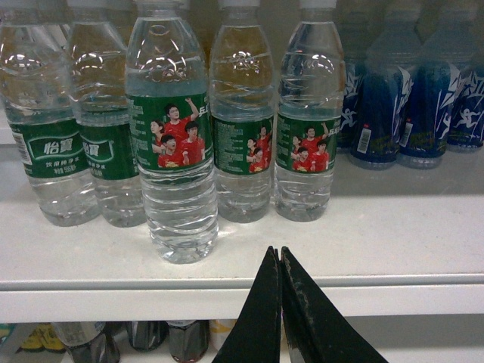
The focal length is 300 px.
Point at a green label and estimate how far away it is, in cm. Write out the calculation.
Position in the image: (243, 144)
Edge pixels: (243, 122), (243, 174)
Size in the image = 174 - 122 = 52 px
Physical size ≈ 5.1 cm
Distance = focal length * physical size / size in the image = 300 * 5.1 / 52 = 29.4 cm
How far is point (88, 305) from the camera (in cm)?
25.7
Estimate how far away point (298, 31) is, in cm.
26.1
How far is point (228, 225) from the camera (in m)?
0.330
